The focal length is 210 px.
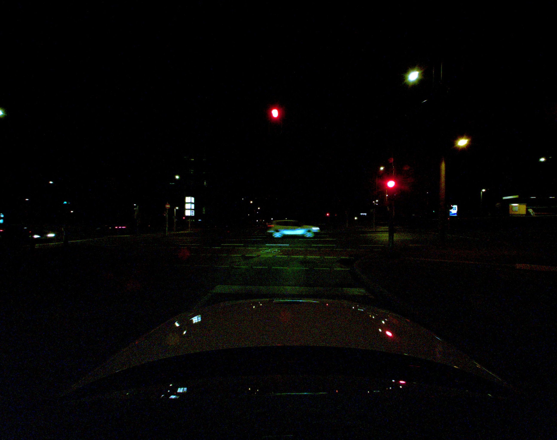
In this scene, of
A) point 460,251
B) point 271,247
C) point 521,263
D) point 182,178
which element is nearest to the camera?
point 521,263

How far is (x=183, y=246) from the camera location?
42.0ft

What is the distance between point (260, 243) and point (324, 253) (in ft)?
18.6

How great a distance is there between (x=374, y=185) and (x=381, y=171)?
3.77 m

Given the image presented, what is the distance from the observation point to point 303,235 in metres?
17.8

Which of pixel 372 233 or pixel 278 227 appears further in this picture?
pixel 372 233

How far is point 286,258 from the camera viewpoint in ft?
28.1

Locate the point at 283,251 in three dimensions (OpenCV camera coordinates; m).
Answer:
(0.06, 1.63, 10.63)

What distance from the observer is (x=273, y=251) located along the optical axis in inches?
414

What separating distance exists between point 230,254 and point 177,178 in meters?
59.3

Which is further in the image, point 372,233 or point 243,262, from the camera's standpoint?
point 372,233

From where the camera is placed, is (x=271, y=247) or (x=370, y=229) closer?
(x=271, y=247)

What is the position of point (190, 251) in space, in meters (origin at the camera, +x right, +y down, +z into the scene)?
(-4.75, 1.65, 10.82)

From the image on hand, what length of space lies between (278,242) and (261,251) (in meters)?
4.61

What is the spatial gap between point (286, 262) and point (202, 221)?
5161cm

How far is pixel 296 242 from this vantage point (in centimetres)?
1470

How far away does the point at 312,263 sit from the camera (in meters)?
7.64

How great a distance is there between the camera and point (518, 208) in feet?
104

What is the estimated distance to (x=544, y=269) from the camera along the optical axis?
5612mm

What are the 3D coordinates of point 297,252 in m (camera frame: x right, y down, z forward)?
(0.73, 1.63, 10.34)

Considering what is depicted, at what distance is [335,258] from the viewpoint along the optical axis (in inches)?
336

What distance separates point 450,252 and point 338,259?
483 cm

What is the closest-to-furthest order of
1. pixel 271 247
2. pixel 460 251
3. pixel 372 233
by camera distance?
pixel 460 251
pixel 271 247
pixel 372 233
